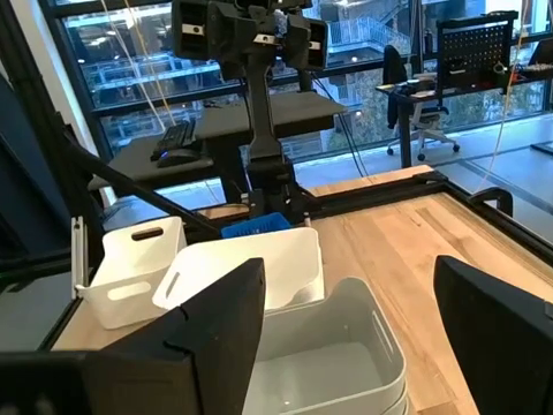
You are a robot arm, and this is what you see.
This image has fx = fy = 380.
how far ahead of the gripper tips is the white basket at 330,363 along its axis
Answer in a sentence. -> The gripper's remaining advance to be level with the white basket at 330,363 is 0.209 metres.
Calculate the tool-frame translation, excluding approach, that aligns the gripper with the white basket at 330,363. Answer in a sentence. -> To line the gripper up with the white basket at 330,363 in its own frame, it should move 0.001 metres to the right and 0.231 metres down.
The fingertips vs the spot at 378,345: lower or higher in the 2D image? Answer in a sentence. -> In the 2D image, the fingertips appear higher than the spot at 378,345.
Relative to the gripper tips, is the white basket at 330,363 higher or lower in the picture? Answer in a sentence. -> In the picture, the white basket at 330,363 appears lower than the gripper tips.
